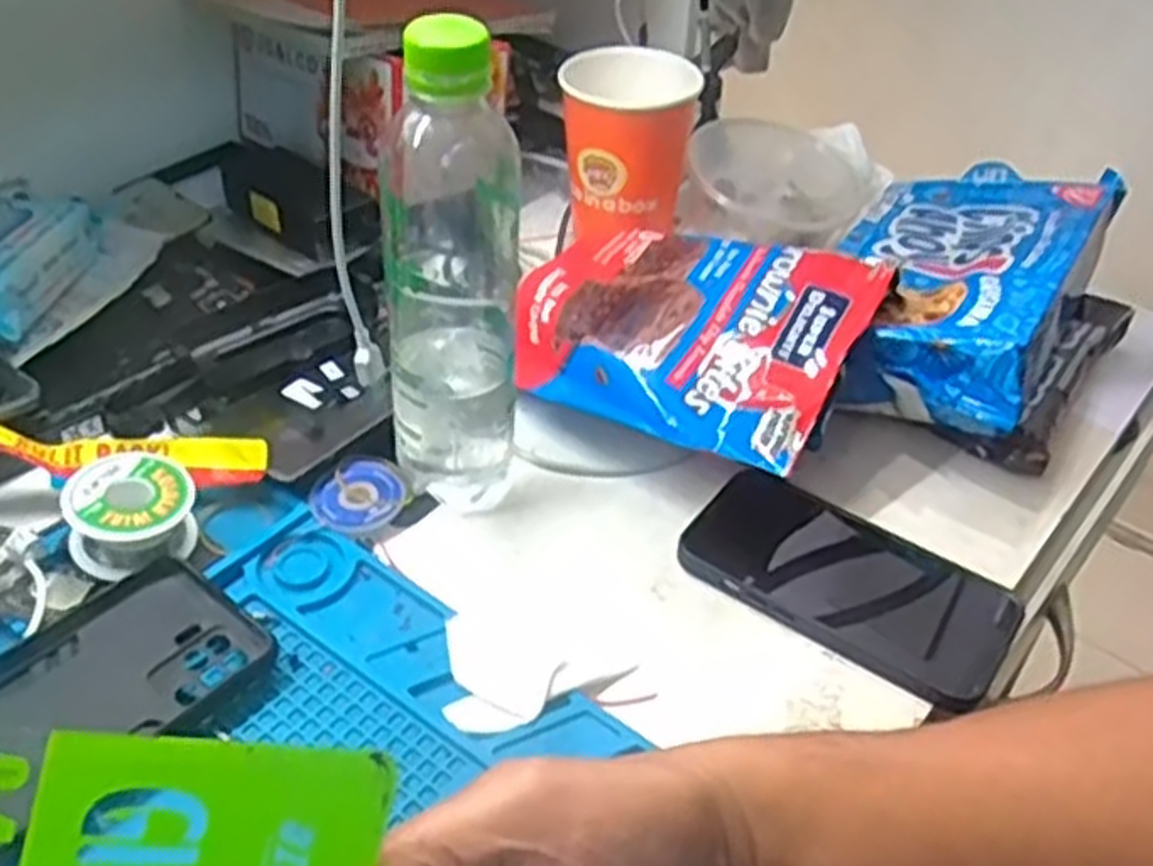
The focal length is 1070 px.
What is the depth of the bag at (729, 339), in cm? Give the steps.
Opposite edges: (522, 278), (840, 372)
Physical span ≈ 17.8 cm
Apparent span = sqrt((840 - 522)^2 + (372 - 278)^2) = 332 px
Depth = focal length * physical span / apparent span = 1070 * 17.8 / 332 = 57.4 cm
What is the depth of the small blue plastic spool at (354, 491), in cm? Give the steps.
Opposite edges: (325, 526), (394, 464)
Physical span ≈ 4.5 cm
Apparent span = sqrt((394 - 325)^2 + (526 - 464)^2) = 93 px
Depth = focal length * physical span / apparent span = 1070 * 4.5 / 93 = 51.8 cm
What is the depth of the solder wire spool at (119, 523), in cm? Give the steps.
Opposite edges: (59, 502), (195, 502)
Physical span ≈ 6.0 cm
Apparent span = 195 - 59 = 136 px
Depth = focal length * physical span / apparent span = 1070 * 6.0 / 136 = 47.2 cm
